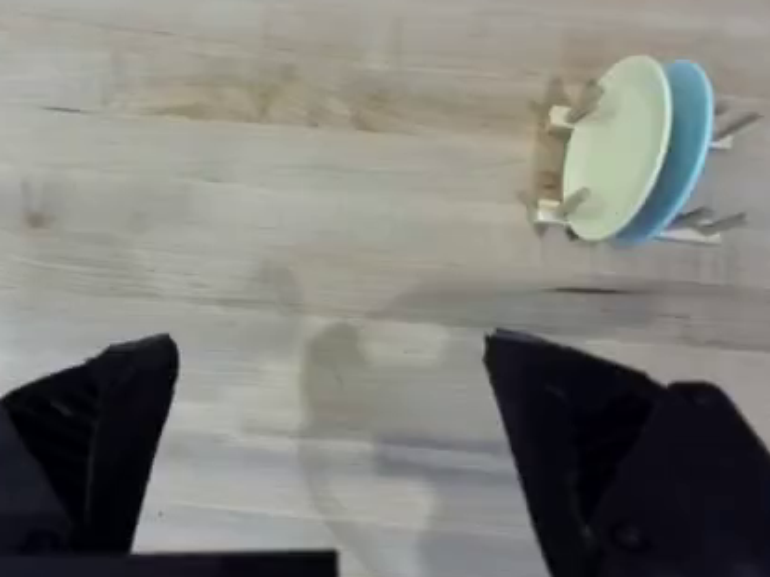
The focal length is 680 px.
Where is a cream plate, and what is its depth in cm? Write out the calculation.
Pixel: (618, 142)
Edges: (579, 234), (655, 62)
Apparent size = √((655 - 579)² + (234 - 62)²) = 188 px
Actual size ≈ 11.2 cm
Distance = focal length · actual size / apparent size = 680 · 11.2 / 188 = 40.5 cm
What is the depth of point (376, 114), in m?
0.499
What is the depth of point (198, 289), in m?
0.498
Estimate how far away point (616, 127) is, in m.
0.428
